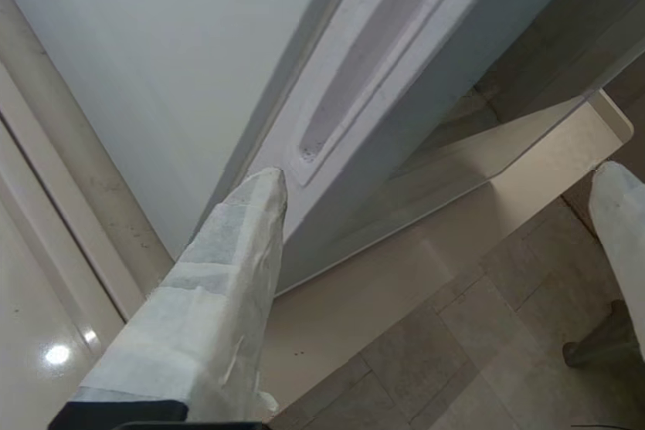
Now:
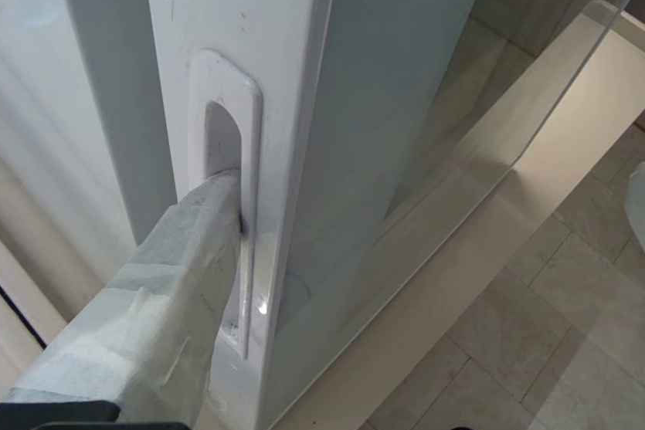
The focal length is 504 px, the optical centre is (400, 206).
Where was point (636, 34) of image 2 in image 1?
[603, 106]
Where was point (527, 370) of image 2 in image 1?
[421, 393]
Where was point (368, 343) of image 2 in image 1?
[352, 296]
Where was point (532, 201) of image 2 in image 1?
[501, 212]
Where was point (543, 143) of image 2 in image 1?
[516, 167]
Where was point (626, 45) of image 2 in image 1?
[593, 113]
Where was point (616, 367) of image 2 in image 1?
[500, 406]
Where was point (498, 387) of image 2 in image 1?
[391, 404]
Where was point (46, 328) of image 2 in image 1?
[61, 198]
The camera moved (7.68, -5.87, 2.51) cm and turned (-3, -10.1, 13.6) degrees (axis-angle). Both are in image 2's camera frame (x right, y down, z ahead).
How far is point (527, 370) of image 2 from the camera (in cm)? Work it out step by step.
In image 1: (421, 393)
Lens distortion: small
Without the rotation = (421, 393) rotated by (3, 10.1, -13.6) degrees = (551, 348)
Parallax in x = 551 − 527 = 24 px
Pixels from centre = 551 − 400 = 151 px
Depth = (focal length × move right − pixels from centre × move ahead) ÷ parallax = (504 × 7.68 − 151 × 2.51) ÷ 24 = (3870.72 − 379.01) ÷ 24 = 3491.71 ÷ 24 = 145.5 cm
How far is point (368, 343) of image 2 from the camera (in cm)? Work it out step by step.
In image 1: (352, 296)
Lens distortion: small
Without the rotation = (352, 296) rotated by (3, 10.1, -13.6) degrees = (460, 268)
Parallax in x = 460 − 368 = 92 px
Pixels from centre = 460 − 400 = 60 px
Depth = (focal length × move right − pixels from centre × move ahead) ÷ parallax = (504 × 7.68 − 60 × 2.51) ÷ 92 = (3870.72 − 150.6) ÷ 92 = 3720.12 ÷ 92 = 40.4 cm
